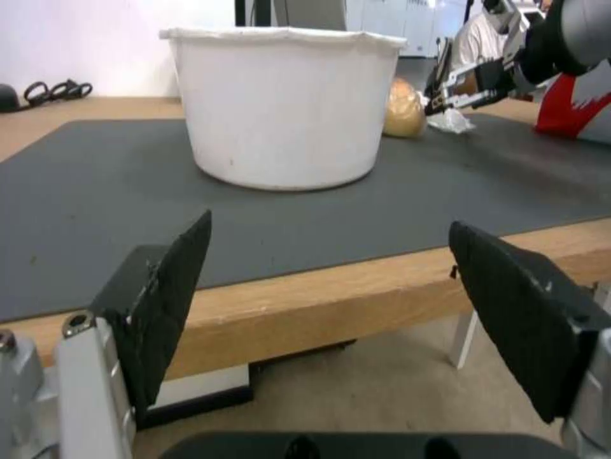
Range to the bowl at (284, 108)? In centimetres, please. Number only.
23.7
In this picture, how far from the camera is the surface at (405, 398)? In centimetres, please. Number only.
113.5
Give me the range from the camera to the surface at (533, 324). In centimetres, please. Number only.
8.3
Let me know whether the surface at (314, 118) is farther from the camera than 10 cm. Yes or no?
yes
Looking at this photo, is the surface at (300, 400) or the surface at (482, 271) farther from where the picture was taken?
surface at (300, 400)
Tell me the distance from the viewpoint to the surface at (251, 131). In centimetres, please. Number only.
24.4
What's the range from the camera to the surface at (373, 325)? In centimetres, please. Number only.
18.4
